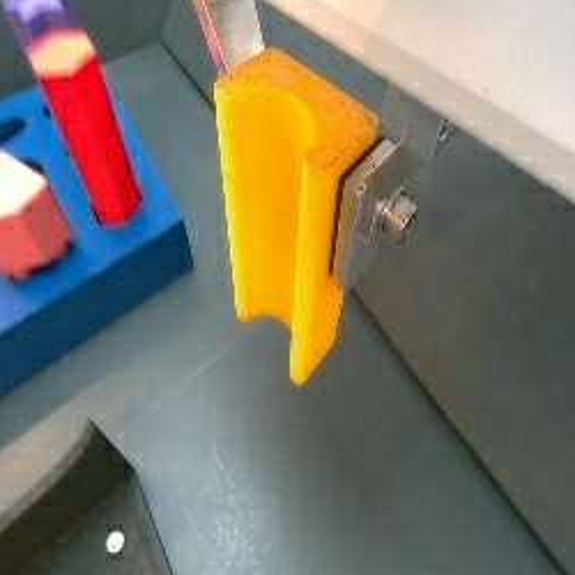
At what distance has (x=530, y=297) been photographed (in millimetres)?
243

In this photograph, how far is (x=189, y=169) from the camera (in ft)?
1.322

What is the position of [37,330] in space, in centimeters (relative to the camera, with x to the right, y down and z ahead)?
(-19.0, 2.4, 26.9)

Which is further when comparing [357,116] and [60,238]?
[60,238]

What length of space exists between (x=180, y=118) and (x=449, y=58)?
431 millimetres

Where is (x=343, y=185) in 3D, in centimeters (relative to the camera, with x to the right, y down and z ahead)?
(1.7, -2.4, 11.1)

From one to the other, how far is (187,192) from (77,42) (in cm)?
16.3

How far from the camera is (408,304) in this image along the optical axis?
29.3cm

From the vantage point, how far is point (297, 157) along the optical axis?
0.415ft

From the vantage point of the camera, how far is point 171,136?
42.8cm

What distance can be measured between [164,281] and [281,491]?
17.3 centimetres

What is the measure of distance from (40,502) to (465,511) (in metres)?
0.271

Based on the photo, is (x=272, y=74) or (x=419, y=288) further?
(x=419, y=288)

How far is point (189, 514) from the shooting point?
24.7 centimetres

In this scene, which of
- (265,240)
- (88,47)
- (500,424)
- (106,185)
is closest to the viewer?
(265,240)

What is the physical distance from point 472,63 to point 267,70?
76 millimetres

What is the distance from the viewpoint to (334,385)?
29.2cm

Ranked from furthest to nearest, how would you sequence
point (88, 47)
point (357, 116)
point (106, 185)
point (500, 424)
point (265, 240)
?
point (106, 185), point (500, 424), point (88, 47), point (265, 240), point (357, 116)

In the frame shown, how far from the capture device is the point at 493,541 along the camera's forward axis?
0.244 m

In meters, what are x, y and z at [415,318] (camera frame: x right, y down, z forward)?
(0.102, 0.019, 0.289)

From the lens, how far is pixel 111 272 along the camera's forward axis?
28.4cm

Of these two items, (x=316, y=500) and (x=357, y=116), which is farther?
(x=316, y=500)

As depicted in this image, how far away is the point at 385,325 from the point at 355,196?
0.214 metres
